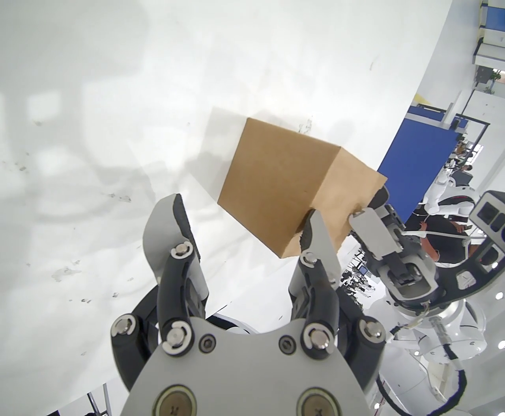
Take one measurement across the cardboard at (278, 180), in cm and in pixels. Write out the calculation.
Actual size ≈ 12.9 cm
Edge pixels: (235, 151), (350, 229)
Size in pixels = √((350 - 235)² + (229 - 151)²) = 139 px
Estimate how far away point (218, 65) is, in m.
0.115
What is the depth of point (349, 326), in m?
0.070
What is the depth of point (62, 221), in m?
0.102
